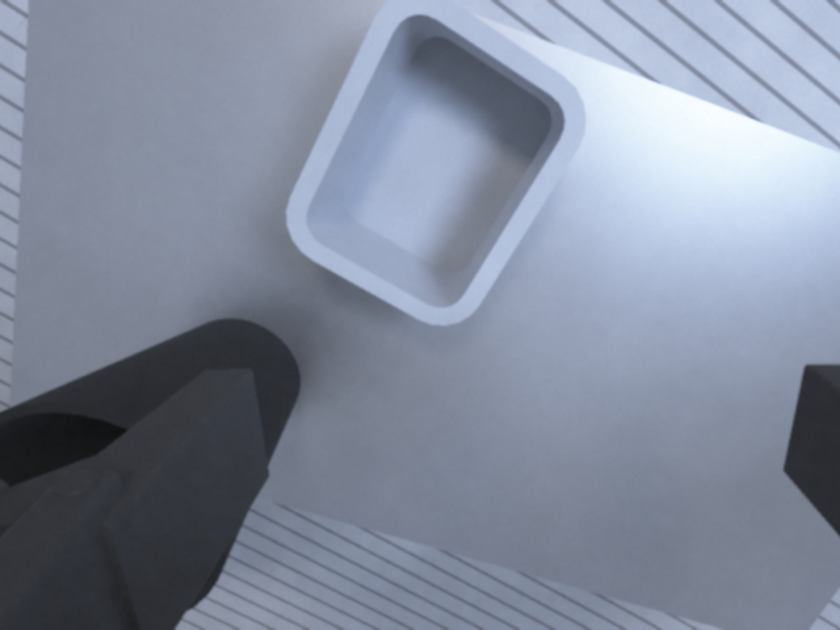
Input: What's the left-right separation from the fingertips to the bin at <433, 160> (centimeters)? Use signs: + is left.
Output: +2.9
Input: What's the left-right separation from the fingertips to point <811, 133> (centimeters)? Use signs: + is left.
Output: -12.7
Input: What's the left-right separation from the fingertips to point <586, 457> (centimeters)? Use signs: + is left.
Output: -4.3
